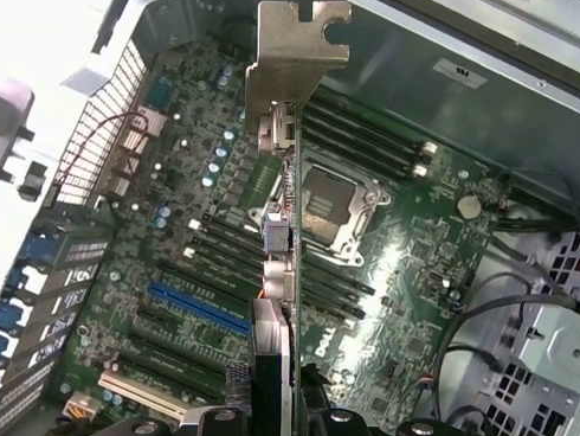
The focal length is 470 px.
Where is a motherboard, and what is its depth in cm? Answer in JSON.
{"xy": [401, 211], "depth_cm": 38.5}
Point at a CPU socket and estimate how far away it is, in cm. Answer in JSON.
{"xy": [341, 197], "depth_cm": 38.1}
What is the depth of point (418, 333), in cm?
38.7
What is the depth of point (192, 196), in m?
0.378
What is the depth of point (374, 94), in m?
0.361
